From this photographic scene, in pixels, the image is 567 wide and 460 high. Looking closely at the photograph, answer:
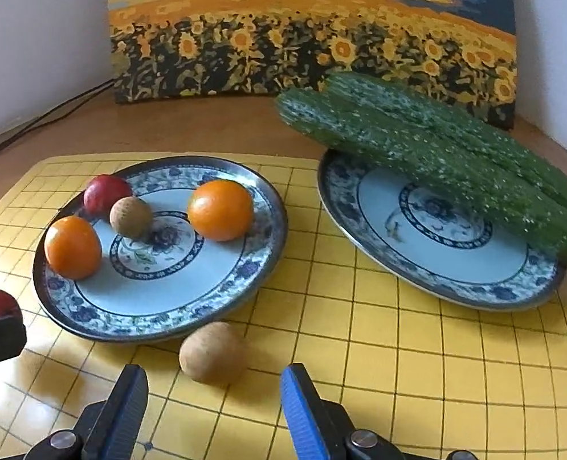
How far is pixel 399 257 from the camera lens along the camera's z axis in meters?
0.180

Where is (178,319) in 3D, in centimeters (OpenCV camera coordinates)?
(-4.7, 4.0, 15.0)

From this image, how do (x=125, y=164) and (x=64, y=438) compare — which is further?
(x=125, y=164)

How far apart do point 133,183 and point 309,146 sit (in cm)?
14.3

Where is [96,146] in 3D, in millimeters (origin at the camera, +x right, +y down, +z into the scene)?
(-183, -91, 312)

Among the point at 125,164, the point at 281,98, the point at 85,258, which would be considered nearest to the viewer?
the point at 85,258

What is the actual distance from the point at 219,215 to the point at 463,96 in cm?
33.8

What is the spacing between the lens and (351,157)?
0.805 ft

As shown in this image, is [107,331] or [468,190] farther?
[468,190]

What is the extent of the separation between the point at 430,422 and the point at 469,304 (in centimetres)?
5.4

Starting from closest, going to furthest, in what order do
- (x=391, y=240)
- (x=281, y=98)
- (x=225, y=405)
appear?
(x=225, y=405), (x=391, y=240), (x=281, y=98)

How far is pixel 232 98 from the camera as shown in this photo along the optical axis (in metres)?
0.378

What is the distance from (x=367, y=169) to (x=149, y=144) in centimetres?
19.4

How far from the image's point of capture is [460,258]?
0.607 feet

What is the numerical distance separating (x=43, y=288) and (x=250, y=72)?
31.5cm

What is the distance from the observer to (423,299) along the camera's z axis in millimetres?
170

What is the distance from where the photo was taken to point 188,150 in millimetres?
288

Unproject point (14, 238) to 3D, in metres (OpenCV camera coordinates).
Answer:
(-0.198, -0.001, 0.206)

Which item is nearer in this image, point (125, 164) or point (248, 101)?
point (125, 164)

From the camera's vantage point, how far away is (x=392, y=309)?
0.165 meters

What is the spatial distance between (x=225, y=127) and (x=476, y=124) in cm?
21.8

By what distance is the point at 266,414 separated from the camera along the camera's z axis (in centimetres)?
12.6

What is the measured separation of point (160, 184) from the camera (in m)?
0.234
